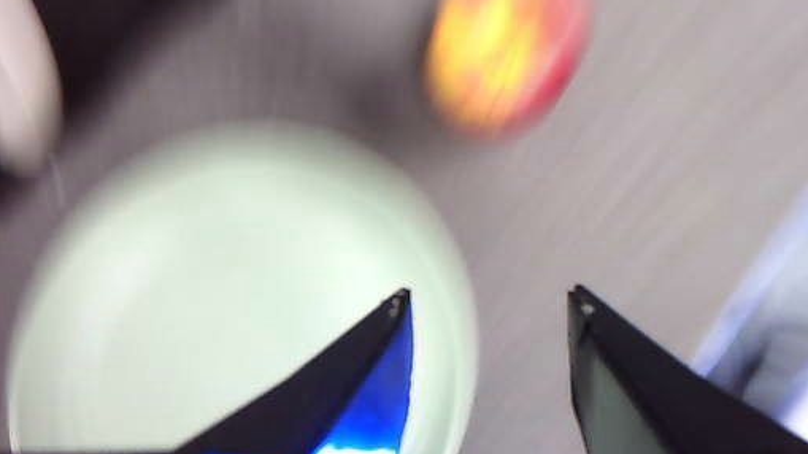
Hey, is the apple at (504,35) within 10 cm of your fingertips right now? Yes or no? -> No.
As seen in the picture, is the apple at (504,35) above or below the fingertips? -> Above.
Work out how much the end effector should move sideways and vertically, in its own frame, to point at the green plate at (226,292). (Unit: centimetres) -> 12.5 cm left, then 10.4 cm down.
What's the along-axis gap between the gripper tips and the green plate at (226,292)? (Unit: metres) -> 0.192 m.
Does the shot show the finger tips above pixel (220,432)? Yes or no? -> Yes.
